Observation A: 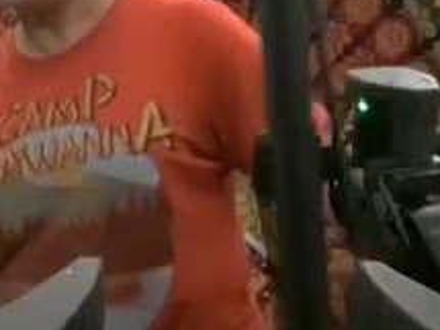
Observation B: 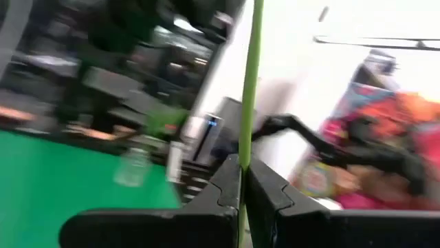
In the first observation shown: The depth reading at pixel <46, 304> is 3.3 inches.
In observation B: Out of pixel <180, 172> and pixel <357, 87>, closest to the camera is pixel <180, 172>.
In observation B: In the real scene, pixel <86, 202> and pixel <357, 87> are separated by 87.6 inches, point to point.
